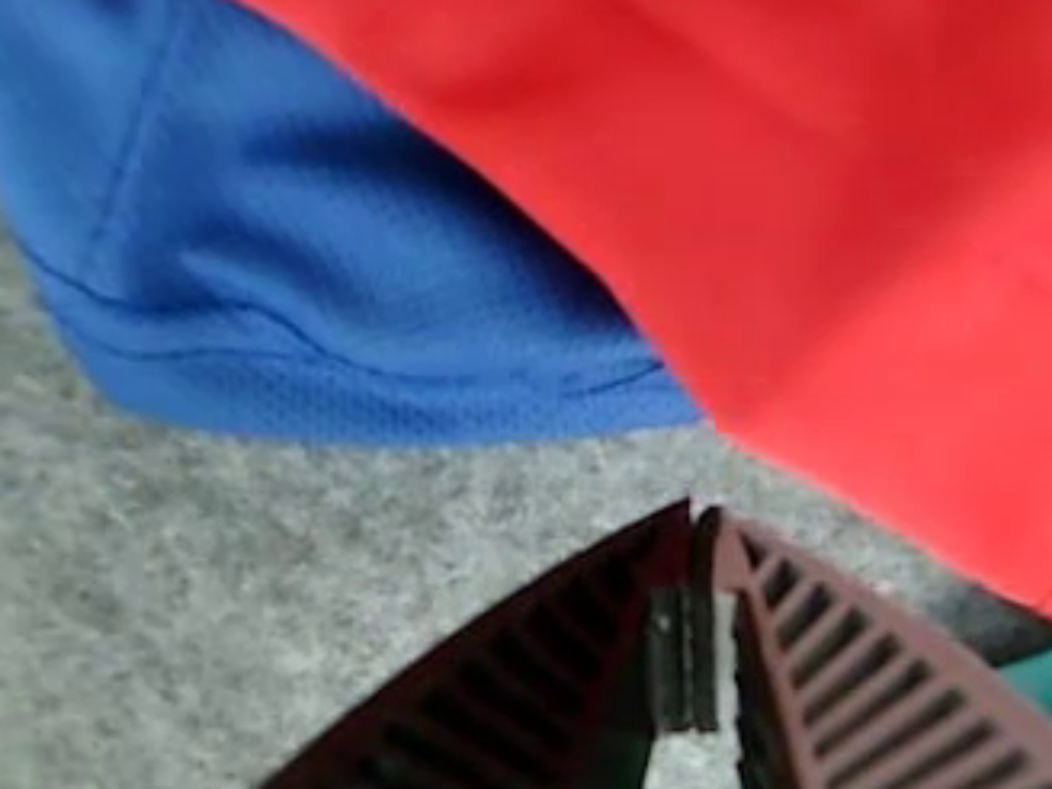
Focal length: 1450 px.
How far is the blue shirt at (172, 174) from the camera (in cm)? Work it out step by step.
Real span ≈ 3.7 cm
Opposite edges: (75, 353), (256, 21)
Span in pixels = √((256 − 75)² + (353 − 21)²) = 378 px
Distance from the camera = focal length × real span / span in pixels = 1450 × 3.7 / 378 = 14.2 cm
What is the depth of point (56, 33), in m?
0.127
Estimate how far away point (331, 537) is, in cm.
15.8
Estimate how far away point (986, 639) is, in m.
0.170
